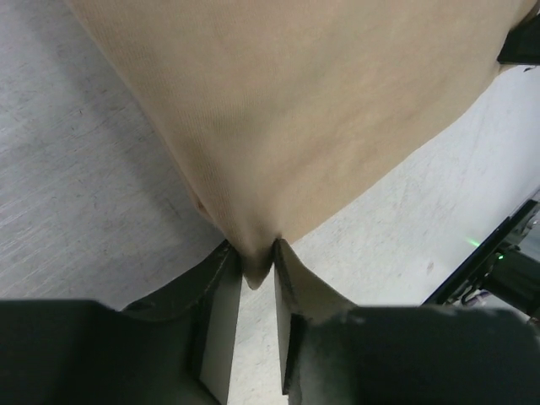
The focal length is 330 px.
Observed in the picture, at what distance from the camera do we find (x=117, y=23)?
0.09 meters

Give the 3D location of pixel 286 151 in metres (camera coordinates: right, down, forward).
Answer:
(0.008, -0.023, 0.138)

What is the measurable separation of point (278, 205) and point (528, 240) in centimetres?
48.0

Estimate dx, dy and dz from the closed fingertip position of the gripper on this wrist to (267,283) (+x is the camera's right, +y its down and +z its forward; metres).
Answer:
(0.005, 0.025, 0.030)

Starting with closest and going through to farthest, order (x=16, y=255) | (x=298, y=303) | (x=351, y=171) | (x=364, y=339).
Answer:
(x=364, y=339)
(x=298, y=303)
(x=16, y=255)
(x=351, y=171)

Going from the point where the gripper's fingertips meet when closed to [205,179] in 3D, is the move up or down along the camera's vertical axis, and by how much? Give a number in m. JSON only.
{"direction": "up", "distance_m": 0.027}

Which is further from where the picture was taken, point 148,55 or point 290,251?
point 290,251

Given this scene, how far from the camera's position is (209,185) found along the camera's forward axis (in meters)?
0.12

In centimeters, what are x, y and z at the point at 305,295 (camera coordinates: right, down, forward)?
(0.9, 2.2, 8.1)

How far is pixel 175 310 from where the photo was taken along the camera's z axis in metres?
0.07

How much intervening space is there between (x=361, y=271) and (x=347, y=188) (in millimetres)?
86

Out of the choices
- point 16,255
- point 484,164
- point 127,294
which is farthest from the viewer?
point 484,164

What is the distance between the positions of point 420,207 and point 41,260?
234 millimetres

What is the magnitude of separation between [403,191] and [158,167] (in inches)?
6.51

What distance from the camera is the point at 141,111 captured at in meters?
0.10

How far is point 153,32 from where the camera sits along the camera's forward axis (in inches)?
3.57

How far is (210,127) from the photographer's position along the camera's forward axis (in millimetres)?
113

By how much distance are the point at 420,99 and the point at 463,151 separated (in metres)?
0.10

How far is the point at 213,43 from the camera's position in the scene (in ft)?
0.33

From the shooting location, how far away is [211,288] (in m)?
0.09

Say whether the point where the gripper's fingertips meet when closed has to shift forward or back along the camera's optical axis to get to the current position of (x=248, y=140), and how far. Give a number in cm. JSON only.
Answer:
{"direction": "back", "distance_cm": 2.4}

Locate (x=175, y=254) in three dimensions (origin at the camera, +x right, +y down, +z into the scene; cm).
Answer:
(-3.8, 2.0, 13.5)

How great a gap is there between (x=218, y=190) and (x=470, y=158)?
22.4 cm

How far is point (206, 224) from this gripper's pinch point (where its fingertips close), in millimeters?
25

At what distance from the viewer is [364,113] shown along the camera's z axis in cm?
15.5

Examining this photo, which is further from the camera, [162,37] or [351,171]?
[351,171]

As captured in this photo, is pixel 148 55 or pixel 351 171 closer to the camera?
pixel 148 55
